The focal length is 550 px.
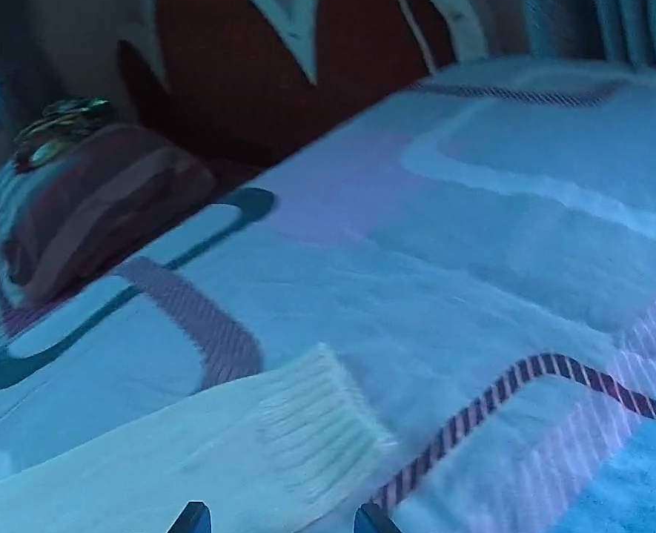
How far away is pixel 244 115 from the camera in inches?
49.56

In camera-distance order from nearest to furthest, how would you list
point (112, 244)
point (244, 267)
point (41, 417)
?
point (41, 417) → point (244, 267) → point (112, 244)

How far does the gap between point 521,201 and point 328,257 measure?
0.12m

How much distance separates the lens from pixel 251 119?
1.25 metres

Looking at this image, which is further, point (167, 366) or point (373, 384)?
point (167, 366)

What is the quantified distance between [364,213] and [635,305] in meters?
0.18

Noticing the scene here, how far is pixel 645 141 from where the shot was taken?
0.33 metres

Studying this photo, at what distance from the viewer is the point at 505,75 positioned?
516 millimetres

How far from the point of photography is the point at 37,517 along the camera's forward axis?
0.20 meters

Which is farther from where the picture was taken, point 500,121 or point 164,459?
point 500,121

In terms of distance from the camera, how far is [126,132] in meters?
1.21

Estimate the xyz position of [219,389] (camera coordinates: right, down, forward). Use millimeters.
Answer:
(-50, 56, 246)

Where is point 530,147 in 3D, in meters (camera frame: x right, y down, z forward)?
(0.142, -0.089, 0.369)

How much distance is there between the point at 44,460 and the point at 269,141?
3.521 ft

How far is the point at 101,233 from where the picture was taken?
1.15 metres

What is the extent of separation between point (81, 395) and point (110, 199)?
0.95 m

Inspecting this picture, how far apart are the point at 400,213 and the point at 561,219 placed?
0.10 m

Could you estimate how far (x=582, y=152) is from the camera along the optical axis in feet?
1.13

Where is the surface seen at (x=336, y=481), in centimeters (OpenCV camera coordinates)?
(0.4, 7.6, 18.7)

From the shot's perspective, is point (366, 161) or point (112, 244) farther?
point (112, 244)

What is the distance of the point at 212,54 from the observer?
1.22 metres

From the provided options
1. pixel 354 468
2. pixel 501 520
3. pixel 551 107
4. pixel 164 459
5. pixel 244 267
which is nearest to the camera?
pixel 501 520

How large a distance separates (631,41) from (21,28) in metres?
1.71
